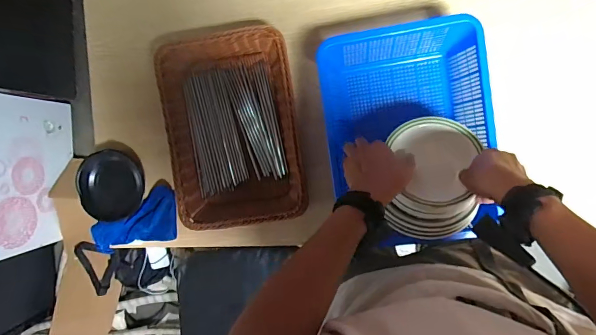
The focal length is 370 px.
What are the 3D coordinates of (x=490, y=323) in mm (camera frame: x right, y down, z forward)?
(162, 131, 307)

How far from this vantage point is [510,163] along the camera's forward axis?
47.0 cm

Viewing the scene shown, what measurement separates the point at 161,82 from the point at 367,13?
15.85 inches

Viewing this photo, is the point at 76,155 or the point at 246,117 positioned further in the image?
the point at 76,155

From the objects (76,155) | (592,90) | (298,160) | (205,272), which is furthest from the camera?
(76,155)

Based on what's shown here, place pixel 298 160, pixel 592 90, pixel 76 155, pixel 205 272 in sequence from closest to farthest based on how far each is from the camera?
1. pixel 298 160
2. pixel 592 90
3. pixel 205 272
4. pixel 76 155

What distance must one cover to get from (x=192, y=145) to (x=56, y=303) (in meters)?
1.373

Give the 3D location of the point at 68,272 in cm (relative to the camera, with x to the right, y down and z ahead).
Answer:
(-100.5, 46.0, 159.6)

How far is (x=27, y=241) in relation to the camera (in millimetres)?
1358

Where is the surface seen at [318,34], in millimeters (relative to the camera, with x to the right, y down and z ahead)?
(40, -255, 698)

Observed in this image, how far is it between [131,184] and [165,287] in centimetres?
91.8

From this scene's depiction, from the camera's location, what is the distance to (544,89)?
0.750 meters

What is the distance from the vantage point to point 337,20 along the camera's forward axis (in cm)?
69.5

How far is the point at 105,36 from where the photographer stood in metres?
0.742

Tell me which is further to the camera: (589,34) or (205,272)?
(205,272)

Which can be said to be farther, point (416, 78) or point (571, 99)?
point (571, 99)

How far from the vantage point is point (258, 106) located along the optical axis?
69.1 centimetres

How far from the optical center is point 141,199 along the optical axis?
754 millimetres

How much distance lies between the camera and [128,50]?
2.430ft

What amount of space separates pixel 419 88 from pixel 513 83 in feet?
0.816

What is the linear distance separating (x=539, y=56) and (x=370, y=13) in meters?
0.359

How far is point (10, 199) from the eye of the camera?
1.257 meters

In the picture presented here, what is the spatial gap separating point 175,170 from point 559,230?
0.575m
